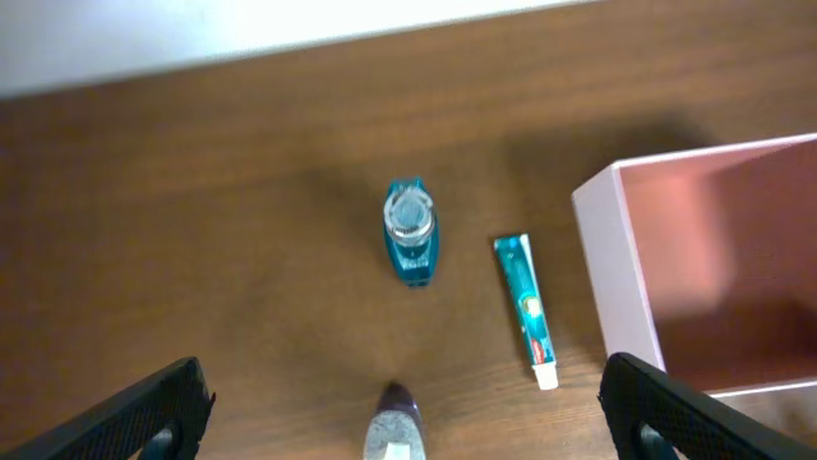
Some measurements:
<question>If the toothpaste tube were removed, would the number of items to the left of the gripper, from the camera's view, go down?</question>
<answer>No.</answer>
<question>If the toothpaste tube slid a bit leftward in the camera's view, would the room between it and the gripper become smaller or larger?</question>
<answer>Smaller.</answer>
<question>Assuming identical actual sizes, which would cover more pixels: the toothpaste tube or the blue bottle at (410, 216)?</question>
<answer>The blue bottle.</answer>
